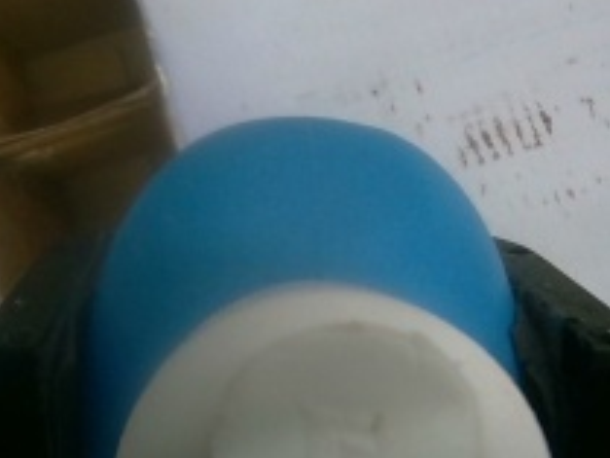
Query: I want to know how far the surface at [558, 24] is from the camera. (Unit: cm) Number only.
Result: 48
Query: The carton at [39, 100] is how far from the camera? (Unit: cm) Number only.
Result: 42
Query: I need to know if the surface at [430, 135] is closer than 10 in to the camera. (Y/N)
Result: N
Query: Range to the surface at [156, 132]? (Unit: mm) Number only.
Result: 363
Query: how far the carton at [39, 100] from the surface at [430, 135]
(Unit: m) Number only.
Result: 0.28
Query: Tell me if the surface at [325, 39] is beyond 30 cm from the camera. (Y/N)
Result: Y
